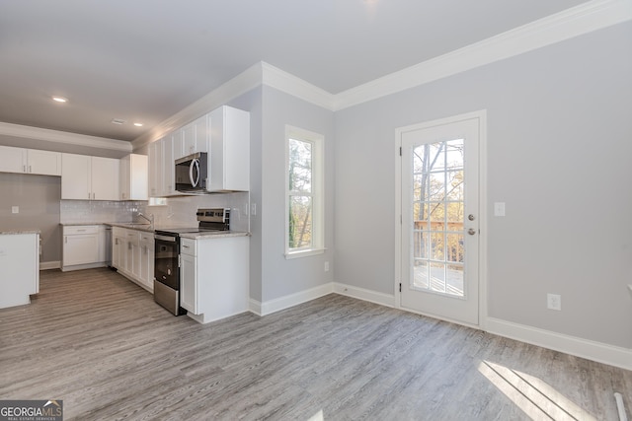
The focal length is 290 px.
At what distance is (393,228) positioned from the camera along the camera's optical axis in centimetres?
340

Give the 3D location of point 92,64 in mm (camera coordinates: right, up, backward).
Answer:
(-2378, 1554, -3092)

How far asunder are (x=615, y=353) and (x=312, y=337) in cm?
230

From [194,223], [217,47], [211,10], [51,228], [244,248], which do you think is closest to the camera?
[211,10]

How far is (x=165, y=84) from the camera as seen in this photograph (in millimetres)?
3580

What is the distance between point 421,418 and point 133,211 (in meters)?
6.76

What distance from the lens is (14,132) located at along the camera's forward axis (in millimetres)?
5195

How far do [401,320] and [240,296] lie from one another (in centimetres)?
176

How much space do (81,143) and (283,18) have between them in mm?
5741

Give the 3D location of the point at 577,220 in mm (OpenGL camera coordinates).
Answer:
(2081, -79, -2316)

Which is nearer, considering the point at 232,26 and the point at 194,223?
the point at 232,26

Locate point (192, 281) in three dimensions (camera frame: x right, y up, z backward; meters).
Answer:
(-1.27, -0.73, -2.97)

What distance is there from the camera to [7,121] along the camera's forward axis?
197 inches

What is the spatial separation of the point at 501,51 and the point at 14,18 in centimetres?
416

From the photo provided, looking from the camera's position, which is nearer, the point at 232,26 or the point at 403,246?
the point at 232,26

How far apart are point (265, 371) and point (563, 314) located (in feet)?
7.94

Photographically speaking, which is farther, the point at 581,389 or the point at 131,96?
the point at 131,96

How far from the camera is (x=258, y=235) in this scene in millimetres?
3225

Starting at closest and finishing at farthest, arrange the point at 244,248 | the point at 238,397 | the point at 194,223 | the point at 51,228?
the point at 238,397, the point at 244,248, the point at 194,223, the point at 51,228

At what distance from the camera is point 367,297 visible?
12.0ft

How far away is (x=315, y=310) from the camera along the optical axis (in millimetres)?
3314

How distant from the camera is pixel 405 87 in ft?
10.9

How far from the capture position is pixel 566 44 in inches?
93.4
